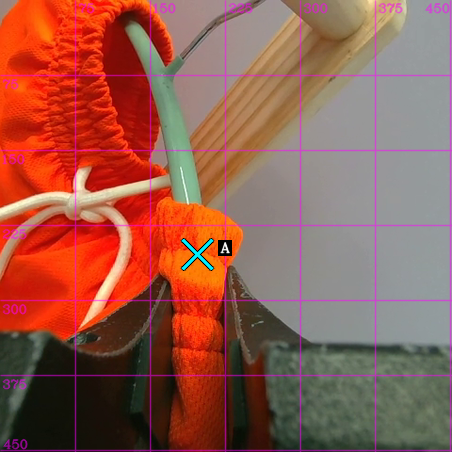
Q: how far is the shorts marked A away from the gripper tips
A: 23 mm
